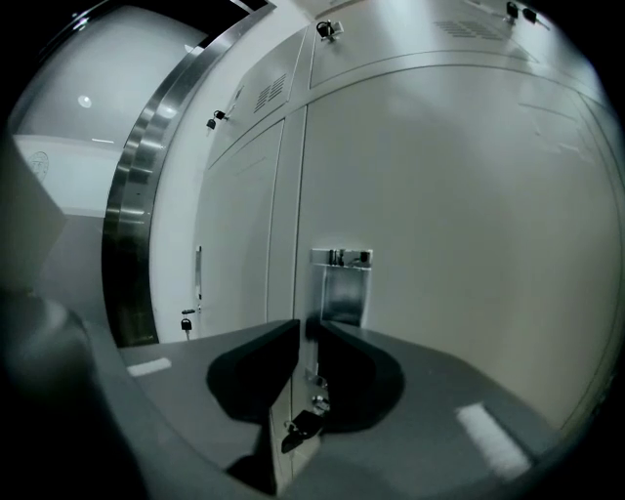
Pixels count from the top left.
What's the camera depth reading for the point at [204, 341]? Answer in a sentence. It's roughly 2.2 inches from the lens.
